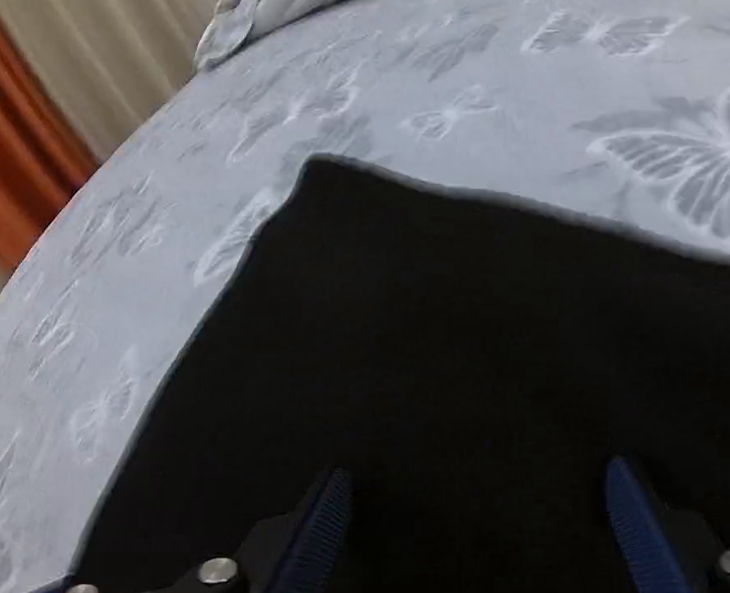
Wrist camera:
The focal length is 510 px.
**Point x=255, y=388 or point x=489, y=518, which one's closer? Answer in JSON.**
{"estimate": "point x=489, y=518"}

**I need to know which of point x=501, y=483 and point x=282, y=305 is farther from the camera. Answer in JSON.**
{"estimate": "point x=282, y=305"}

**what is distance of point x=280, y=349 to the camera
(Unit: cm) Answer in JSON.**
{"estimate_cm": 20.1}

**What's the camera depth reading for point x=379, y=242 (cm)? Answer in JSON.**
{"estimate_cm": 21.3}

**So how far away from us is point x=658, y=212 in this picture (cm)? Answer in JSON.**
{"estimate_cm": 17.0}

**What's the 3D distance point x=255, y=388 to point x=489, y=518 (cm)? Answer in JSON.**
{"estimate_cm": 10.9}

